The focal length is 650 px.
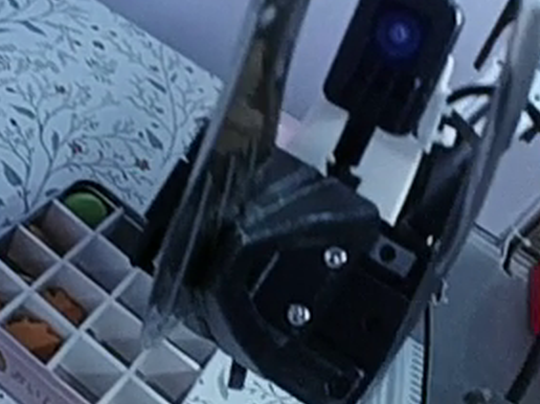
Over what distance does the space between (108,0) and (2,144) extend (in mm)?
415

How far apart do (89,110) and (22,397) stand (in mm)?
363

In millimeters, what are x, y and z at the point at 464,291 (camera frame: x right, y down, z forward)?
(266, 127, 868)

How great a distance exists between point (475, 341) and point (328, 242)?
683 mm

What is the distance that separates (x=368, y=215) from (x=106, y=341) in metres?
0.330

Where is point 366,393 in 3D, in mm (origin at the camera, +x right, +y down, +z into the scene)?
(34, 67, 220)

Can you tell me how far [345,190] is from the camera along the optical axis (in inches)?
7.88

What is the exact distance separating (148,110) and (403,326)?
591mm

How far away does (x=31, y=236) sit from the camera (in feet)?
1.538

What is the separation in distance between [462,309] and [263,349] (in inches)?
27.36

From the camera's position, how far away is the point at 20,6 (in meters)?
0.750

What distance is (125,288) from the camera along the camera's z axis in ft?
1.599

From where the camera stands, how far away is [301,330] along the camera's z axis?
0.205 metres

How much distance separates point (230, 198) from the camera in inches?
5.79

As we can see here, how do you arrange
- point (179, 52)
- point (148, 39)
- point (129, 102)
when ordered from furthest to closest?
point (179, 52) → point (148, 39) → point (129, 102)

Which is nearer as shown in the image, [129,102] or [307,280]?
[307,280]

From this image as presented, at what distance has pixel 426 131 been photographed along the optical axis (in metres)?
0.236

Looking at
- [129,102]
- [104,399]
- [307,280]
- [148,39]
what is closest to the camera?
[307,280]

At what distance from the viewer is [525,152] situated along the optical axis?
95.0cm

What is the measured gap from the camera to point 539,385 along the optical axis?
32.00 inches

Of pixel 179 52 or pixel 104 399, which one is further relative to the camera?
pixel 179 52

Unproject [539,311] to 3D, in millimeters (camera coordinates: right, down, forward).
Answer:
(396, 168, 906)

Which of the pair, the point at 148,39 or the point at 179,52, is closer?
the point at 148,39
